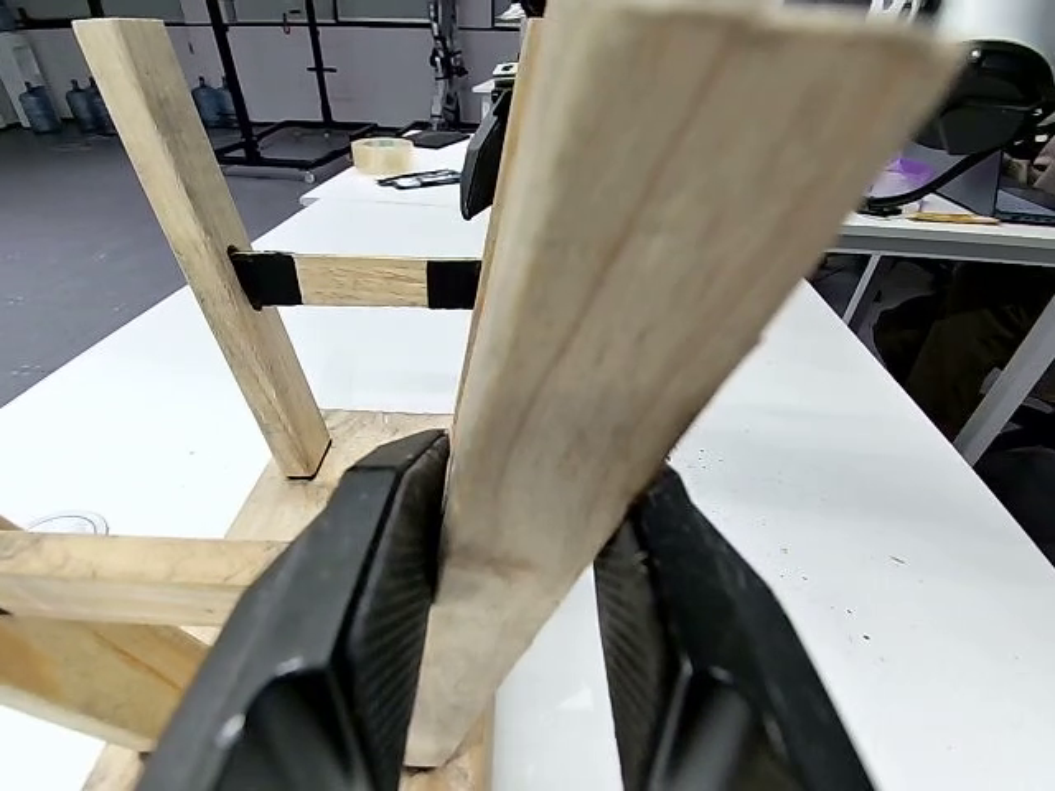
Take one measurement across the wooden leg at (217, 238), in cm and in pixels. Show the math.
Actual size ≈ 3.2 cm
Endpoints: (176, 256), (243, 228)
Size in the image = √((243 - 176)² + (256 - 228)²) = 73 px
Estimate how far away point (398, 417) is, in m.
0.373
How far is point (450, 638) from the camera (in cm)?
9.9
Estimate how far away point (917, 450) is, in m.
0.365
